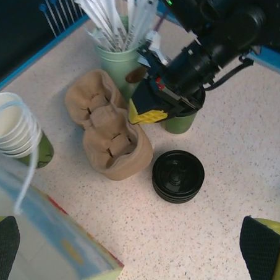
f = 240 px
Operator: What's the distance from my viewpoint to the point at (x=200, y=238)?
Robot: Approximately 17.0 inches.
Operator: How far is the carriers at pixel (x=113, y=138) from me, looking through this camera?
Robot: About 17.9 inches from the camera.
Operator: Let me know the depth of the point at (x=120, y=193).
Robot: Close to 18.7 inches.
